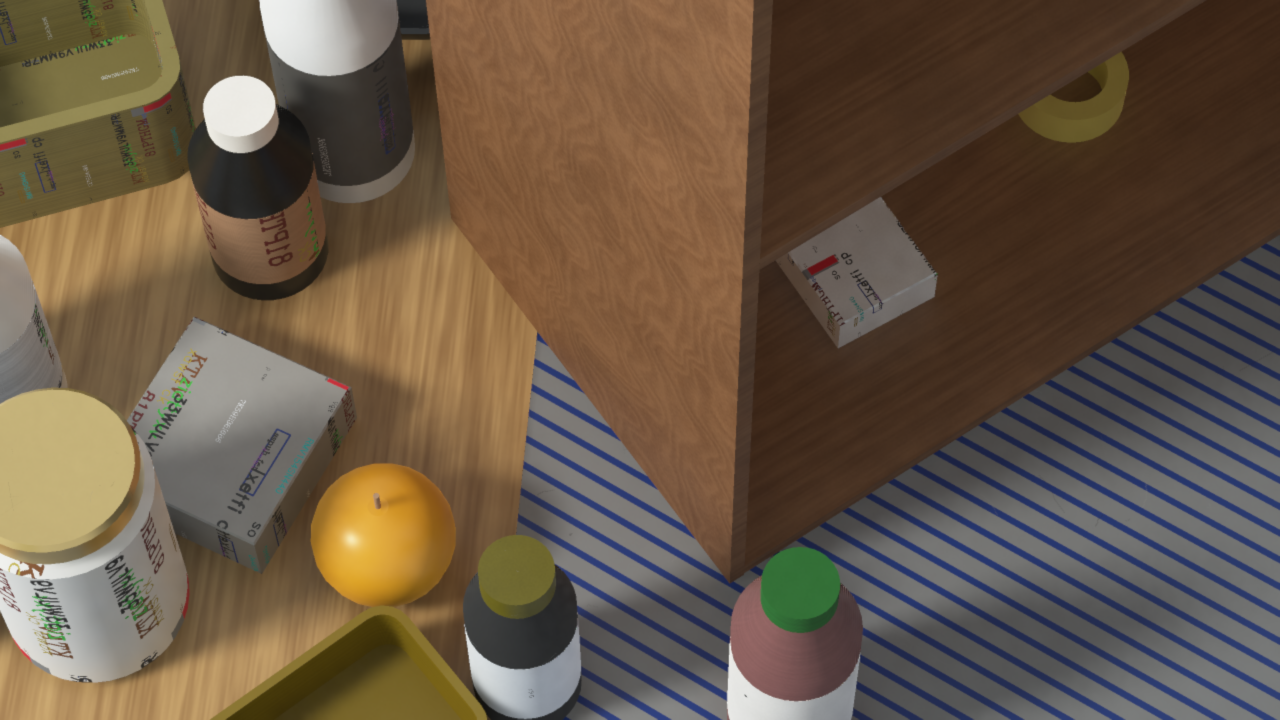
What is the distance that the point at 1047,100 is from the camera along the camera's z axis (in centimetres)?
146.1

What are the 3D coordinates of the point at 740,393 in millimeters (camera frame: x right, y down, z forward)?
(38, 13, 1226)

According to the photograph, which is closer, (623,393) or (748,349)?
(748,349)

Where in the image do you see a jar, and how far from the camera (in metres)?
[84,539], 1.248 metres

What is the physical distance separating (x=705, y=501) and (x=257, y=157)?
0.777 ft

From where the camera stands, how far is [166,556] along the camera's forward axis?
131.5cm

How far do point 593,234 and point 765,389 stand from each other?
165 millimetres

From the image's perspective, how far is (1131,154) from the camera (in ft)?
4.820

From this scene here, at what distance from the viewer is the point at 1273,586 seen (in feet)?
4.516

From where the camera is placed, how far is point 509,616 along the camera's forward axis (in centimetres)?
126.2

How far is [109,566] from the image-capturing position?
1.268 meters

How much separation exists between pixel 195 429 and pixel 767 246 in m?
0.338

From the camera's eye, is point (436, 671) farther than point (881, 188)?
Yes

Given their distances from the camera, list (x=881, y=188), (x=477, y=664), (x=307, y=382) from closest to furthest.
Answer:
(x=881, y=188) < (x=477, y=664) < (x=307, y=382)

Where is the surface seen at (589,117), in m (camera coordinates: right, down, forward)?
(-0.019, -0.090, 1.204)

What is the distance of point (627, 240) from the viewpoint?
1.244m

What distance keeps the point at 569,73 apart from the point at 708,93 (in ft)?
0.432

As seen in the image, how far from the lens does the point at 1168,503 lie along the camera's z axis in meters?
1.395
